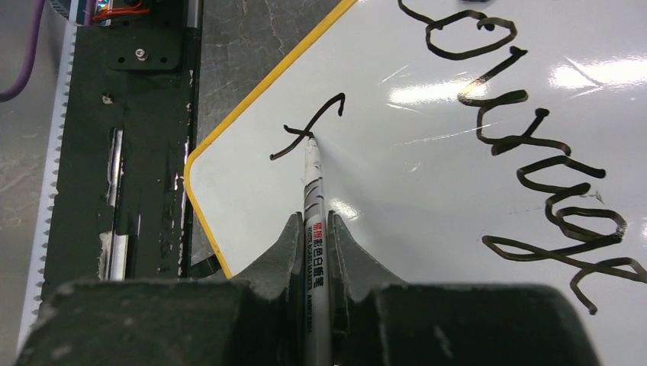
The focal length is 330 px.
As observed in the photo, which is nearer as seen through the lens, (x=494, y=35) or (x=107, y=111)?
(x=494, y=35)

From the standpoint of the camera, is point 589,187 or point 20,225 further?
point 20,225

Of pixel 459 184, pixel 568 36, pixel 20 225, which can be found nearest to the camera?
pixel 568 36

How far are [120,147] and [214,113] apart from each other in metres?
0.090

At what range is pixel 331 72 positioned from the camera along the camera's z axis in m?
0.177

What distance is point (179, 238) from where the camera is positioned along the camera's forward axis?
29.1 cm

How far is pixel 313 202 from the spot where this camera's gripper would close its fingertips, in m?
0.009

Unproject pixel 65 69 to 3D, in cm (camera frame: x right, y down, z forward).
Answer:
(-24.7, -11.0, 31.6)

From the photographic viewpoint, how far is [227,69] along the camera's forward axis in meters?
0.326

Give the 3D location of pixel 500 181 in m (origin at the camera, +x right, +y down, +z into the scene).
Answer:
(0.077, -0.001, 0.142)

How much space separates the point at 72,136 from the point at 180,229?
0.134 meters

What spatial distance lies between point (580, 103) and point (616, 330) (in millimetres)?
90

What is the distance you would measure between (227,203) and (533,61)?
0.655 feet

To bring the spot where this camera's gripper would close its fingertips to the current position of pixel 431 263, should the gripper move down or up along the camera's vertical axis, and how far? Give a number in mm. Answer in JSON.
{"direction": "down", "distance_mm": 23}

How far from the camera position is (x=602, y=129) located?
0.121m

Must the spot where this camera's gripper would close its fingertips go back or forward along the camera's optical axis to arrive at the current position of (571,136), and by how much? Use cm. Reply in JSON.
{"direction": "back", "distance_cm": 2.3}

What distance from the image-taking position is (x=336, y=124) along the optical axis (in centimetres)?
18.1

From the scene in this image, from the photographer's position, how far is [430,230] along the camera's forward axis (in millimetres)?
162

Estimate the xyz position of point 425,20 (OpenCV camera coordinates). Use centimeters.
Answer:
(4.7, -7.4, 14.7)

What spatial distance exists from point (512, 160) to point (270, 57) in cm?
26.0

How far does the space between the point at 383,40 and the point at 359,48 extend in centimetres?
1.3

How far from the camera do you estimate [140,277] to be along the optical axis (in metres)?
0.284

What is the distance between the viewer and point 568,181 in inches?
5.08

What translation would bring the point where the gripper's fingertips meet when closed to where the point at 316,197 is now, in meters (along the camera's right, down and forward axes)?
(-0.001, -0.011, 0.005)

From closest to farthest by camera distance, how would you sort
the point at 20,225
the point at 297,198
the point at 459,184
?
the point at 459,184 → the point at 297,198 → the point at 20,225

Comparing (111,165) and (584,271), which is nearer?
(584,271)

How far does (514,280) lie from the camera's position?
0.145 m
